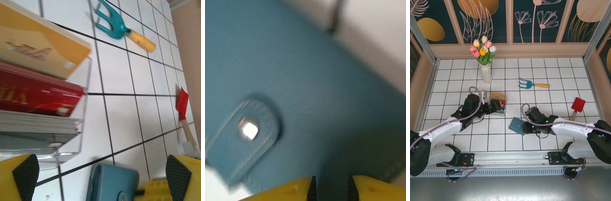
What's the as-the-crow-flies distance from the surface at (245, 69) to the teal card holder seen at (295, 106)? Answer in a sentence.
The distance is about 1.0 in.
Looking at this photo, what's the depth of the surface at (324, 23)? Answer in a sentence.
It's roughly 4.0 in from the lens.
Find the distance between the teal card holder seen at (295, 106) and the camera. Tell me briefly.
About 3.6 in.
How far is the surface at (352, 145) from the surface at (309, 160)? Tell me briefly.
Around 0.7 in, point to point.
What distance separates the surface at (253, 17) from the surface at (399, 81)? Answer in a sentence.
I get 2.4 in.
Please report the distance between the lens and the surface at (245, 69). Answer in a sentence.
I'd estimate 4.0 in.
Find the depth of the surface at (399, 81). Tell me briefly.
Estimated at 3.6 in.
